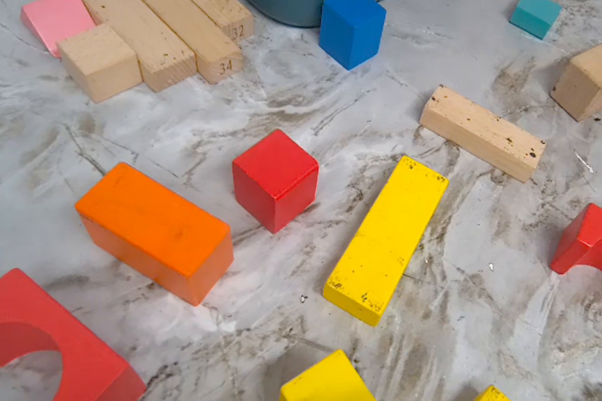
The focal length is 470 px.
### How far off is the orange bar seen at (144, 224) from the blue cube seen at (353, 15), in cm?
17.0

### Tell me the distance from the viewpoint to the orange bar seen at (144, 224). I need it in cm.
19.1

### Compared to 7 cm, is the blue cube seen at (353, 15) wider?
No.

